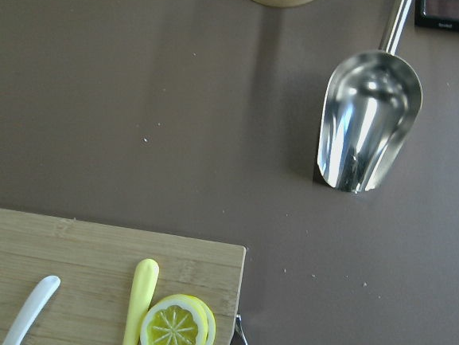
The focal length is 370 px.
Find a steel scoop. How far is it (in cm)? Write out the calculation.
Location: (374, 96)
Endpoints: (339, 65), (420, 106)
Span in pixels = sqrt((420 - 339)^2 + (106 - 65)^2) = 91 px
Real span ≈ 9.4 cm
Distance from the camera = focal length * real span / span in pixels = 370 * 9.4 / 91 = 38.2 cm
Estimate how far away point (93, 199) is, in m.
0.396
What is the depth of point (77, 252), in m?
0.365
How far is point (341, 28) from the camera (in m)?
0.456
